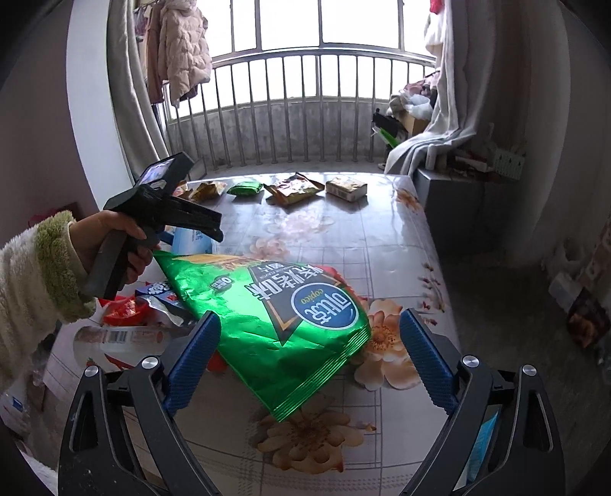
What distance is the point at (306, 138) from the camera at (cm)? About 195.3 centimeters
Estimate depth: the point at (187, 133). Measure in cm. About 186.5 centimeters
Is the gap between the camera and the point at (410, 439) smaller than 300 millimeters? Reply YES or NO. YES
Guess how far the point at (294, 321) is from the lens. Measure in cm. About 16.7 centimeters
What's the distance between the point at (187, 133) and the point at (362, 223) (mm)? About 2250 millimeters
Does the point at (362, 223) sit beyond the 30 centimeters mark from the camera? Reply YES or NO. YES
